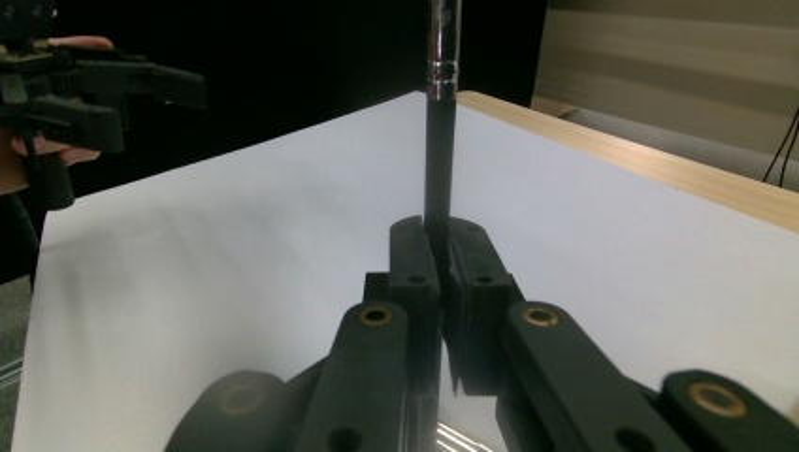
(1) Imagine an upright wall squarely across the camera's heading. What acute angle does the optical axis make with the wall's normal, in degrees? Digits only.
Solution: 36
